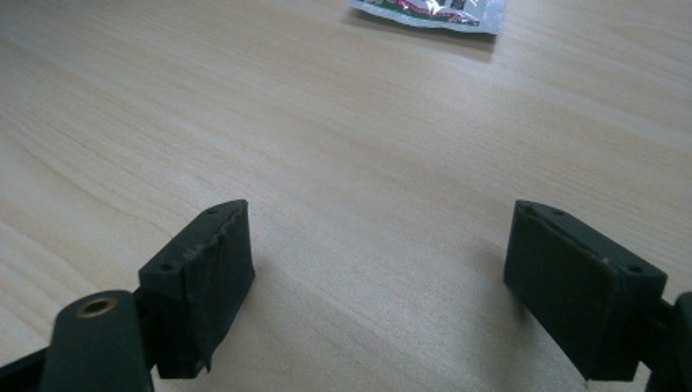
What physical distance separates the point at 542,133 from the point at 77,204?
16.4cm

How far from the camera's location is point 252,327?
0.318ft

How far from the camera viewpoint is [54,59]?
0.496 ft

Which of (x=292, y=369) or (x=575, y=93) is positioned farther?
(x=575, y=93)

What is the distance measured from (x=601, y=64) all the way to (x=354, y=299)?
0.15 meters

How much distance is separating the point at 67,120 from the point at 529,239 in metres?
0.16

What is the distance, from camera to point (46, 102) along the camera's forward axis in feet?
0.45

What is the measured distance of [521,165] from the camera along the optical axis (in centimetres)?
12.4

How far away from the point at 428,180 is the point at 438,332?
0.05 meters

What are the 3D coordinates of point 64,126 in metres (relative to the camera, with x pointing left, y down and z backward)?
(0.106, -0.026, -0.132)

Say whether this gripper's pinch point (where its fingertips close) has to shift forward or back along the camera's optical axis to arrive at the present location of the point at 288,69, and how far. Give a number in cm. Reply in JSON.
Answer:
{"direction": "forward", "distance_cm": 3.6}

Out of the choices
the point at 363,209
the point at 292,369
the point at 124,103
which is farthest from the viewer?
the point at 124,103

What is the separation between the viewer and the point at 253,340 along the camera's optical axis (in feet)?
0.31

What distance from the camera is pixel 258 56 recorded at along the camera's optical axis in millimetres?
152

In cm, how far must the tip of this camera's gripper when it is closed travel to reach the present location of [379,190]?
1.1

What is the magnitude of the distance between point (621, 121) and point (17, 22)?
0.27m

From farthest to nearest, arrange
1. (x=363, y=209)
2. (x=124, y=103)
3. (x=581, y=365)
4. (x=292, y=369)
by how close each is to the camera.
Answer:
(x=124, y=103) → (x=363, y=209) → (x=292, y=369) → (x=581, y=365)

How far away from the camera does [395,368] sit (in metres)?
0.09

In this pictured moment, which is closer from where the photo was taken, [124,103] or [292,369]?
[292,369]

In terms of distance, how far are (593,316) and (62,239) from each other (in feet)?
0.46

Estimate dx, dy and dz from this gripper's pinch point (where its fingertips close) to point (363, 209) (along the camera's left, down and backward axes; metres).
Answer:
(0.003, -0.002, -0.003)

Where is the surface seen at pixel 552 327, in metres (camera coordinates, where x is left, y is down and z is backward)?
(-0.043, 0.028, -0.074)

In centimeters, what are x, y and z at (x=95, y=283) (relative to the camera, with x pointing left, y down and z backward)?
(7.3, 2.6, -10.2)

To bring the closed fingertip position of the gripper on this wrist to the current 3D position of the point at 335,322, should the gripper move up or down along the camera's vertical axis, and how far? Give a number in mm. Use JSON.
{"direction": "down", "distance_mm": 28}

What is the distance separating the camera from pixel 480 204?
11.6cm

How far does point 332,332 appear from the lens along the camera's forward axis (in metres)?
0.10
